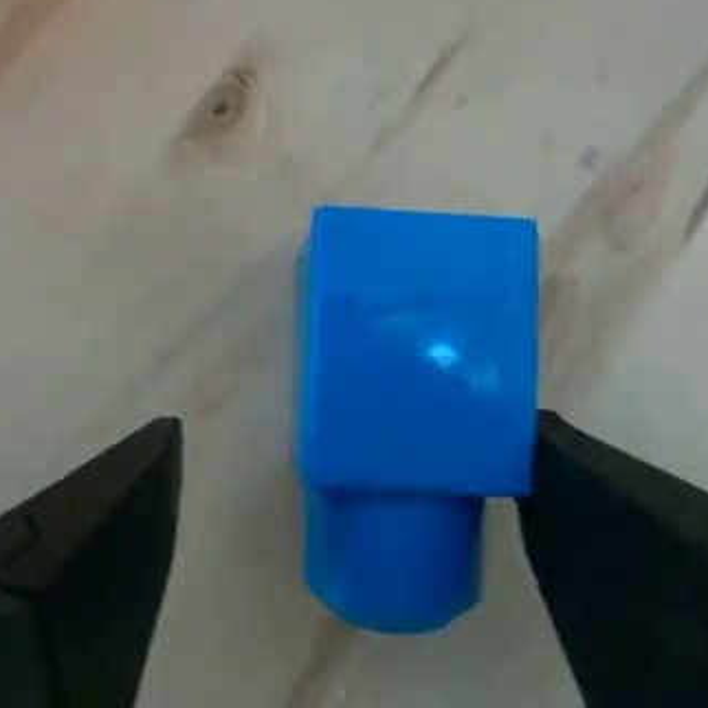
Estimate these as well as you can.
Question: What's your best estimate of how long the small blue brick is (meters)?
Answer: Approximately 0.057 meters

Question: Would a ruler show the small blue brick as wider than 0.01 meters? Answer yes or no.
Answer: Yes

